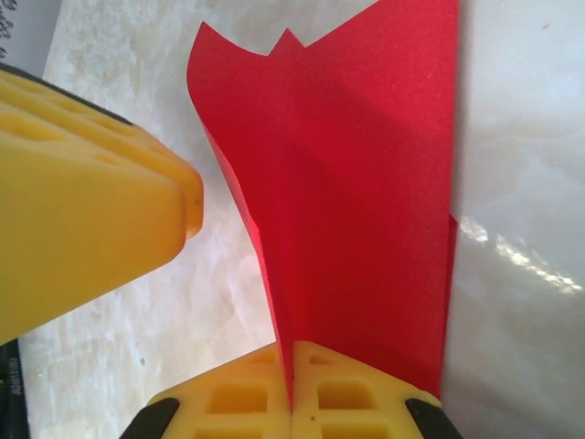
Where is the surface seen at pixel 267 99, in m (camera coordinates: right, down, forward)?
(-0.009, -0.043, 0.125)

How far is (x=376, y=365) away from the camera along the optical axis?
8.8 centimetres

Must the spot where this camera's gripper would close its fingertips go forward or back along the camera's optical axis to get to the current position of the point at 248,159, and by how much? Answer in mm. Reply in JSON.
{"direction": "forward", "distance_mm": 36}

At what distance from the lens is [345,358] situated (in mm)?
79

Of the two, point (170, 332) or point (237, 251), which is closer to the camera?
point (237, 251)

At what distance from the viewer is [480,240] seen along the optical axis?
0.08m

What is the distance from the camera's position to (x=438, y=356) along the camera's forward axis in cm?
8.0

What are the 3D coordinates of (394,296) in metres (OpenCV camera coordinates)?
(0.025, 0.018, 0.087)

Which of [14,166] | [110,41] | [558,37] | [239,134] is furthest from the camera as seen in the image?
[110,41]

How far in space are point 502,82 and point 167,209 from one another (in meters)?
0.08

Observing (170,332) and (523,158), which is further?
(170,332)

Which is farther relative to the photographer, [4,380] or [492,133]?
[4,380]

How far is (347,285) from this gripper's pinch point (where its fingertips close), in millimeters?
24

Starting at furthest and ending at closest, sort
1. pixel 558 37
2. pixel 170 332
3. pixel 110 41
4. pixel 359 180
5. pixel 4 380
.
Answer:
pixel 4 380 → pixel 110 41 → pixel 170 332 → pixel 359 180 → pixel 558 37

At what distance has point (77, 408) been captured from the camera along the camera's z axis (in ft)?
0.71

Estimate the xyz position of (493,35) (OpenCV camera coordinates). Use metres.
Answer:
(0.046, -0.043, 0.081)

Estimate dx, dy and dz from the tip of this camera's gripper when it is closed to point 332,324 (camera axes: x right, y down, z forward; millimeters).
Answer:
(10, -8, 4)

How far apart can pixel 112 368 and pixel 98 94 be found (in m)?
0.20

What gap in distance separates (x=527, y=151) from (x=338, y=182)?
46mm

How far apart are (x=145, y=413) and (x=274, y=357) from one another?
0.03m

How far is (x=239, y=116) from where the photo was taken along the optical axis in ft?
0.44

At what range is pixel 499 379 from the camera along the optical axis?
72 millimetres

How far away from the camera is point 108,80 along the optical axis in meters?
0.26

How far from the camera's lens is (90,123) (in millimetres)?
80

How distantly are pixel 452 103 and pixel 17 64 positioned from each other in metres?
0.54

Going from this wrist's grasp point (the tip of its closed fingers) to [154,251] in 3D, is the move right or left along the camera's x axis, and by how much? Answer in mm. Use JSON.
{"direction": "left", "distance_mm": 27}

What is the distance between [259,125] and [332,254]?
5.5 cm
